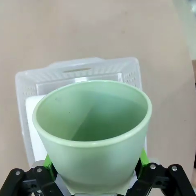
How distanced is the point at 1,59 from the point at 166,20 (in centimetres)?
43.8

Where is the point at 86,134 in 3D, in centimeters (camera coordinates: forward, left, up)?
(14.5, 1.1, -3.7)

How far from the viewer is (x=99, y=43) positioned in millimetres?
314

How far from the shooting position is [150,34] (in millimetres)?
324

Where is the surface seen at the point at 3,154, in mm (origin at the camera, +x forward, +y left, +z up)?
(289, 232, -140)

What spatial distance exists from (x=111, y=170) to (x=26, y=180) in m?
0.060

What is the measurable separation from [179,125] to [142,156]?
0.904ft

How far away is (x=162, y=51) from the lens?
32.5 cm

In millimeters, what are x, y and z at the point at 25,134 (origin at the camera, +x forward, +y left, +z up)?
(225, 124, -63)

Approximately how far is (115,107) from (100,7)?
299mm

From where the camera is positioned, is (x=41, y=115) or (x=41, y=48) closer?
(x=41, y=115)

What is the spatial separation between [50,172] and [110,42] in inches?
11.50

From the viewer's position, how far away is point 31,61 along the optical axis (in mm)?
301

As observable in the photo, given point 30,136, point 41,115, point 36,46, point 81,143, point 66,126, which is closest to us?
point 81,143

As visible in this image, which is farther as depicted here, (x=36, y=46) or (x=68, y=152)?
(x=36, y=46)

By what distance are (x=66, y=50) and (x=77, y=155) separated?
0.282m

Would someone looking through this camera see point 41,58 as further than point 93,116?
Yes

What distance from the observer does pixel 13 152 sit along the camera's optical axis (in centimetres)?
29.2

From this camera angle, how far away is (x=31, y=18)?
303mm

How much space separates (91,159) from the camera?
67mm

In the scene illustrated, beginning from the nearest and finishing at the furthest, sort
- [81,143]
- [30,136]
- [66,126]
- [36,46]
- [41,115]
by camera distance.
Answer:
[81,143], [41,115], [66,126], [30,136], [36,46]

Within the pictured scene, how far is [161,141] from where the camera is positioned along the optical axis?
1.047 feet

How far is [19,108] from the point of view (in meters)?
0.225
